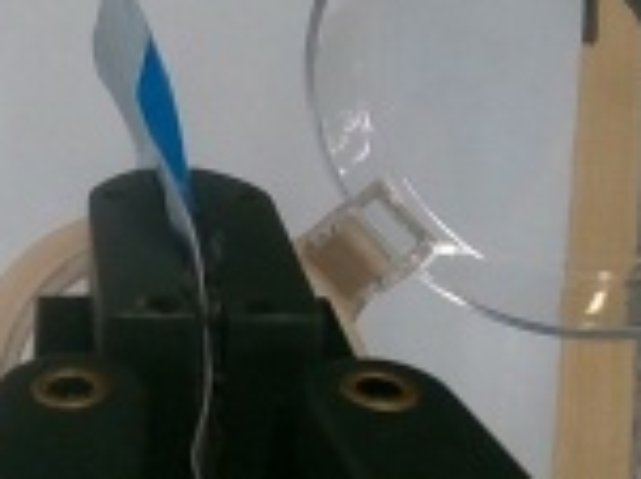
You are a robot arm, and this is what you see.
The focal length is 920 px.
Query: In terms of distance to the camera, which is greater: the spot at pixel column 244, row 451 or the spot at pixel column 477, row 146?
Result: spot at pixel column 477, row 146
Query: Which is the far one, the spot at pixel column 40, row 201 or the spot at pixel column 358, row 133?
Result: spot at pixel column 40, row 201
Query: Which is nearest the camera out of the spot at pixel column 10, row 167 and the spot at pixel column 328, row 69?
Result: spot at pixel column 328, row 69
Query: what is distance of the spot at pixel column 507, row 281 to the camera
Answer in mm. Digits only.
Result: 169
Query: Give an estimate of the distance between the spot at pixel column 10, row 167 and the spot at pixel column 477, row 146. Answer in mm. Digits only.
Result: 169
